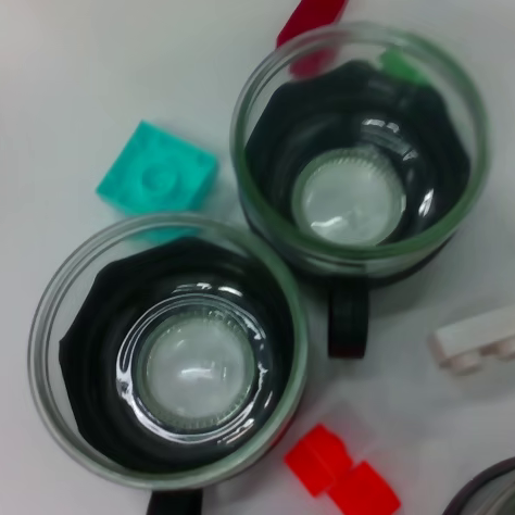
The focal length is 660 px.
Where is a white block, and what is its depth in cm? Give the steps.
Pixel: (497, 333)
Edges: (477, 315), (490, 354)
Size in pixels = sqrt((490 - 477)**2 + (354 - 315)**2) = 41 px
Physical size ~ 1.4 cm
Distance from the camera = focal length * physical size / size in pixels = 660 * 1.4 / 41 = 22.5 cm
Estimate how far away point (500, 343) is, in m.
0.215
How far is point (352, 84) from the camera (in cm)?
22.4
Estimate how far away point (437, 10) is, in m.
0.262
